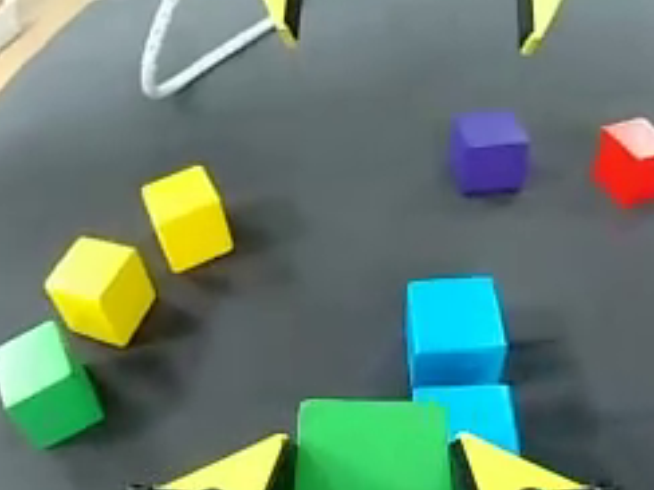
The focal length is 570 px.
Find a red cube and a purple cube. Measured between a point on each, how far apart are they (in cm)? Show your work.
Red cube: at (633, 151), depth ~ 25.3 cm
Purple cube: at (491, 143), depth ~ 25.8 cm
Difference in the image plane ~ 7.0 cm
Depth difference = 25.8 - 25.3 = 0.5 cm
Total distance = sqrt(difference in the image plane**2 + depth difference**2) = sqrt(7.0**2 + 0.5**2) = 7.0 cm
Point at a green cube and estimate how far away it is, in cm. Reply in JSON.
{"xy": [49, 402], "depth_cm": 16.5}
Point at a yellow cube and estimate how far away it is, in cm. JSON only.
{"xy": [97, 285], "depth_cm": 19.4}
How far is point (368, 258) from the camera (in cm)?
24.6
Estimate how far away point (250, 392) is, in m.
0.20
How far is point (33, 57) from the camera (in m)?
0.44
